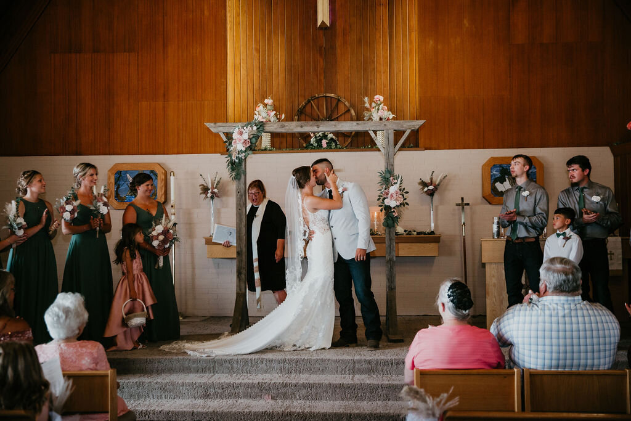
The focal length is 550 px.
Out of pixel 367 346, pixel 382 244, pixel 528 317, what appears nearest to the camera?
pixel 528 317

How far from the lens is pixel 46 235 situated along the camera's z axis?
16.6 feet

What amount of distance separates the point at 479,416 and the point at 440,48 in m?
6.36

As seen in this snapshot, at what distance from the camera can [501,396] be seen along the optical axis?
7.67 feet

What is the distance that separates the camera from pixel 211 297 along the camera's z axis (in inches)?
303

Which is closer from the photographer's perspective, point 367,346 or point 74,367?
point 74,367

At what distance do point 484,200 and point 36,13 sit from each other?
6826 mm

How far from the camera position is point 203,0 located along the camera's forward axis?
7797 millimetres

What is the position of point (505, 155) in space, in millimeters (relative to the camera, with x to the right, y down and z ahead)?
(2589, -747, 7457)

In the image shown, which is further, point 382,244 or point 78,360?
point 382,244

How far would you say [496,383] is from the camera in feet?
7.68

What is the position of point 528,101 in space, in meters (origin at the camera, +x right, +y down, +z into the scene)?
(2.90, -1.49, 7.46)

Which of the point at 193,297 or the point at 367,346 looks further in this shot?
the point at 193,297

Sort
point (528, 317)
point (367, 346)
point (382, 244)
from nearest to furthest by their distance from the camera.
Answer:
point (528, 317), point (367, 346), point (382, 244)

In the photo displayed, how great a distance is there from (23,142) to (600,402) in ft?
25.8

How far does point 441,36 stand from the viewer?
7.60 m

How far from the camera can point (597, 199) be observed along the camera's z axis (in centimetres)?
501

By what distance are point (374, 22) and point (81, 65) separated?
13.9 ft

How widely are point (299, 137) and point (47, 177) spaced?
3.62m

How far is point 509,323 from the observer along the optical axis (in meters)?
2.83

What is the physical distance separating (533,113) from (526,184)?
109 inches

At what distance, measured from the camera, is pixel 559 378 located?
2316mm

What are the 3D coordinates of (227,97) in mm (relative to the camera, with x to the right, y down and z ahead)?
(-1254, -1608, 7766)
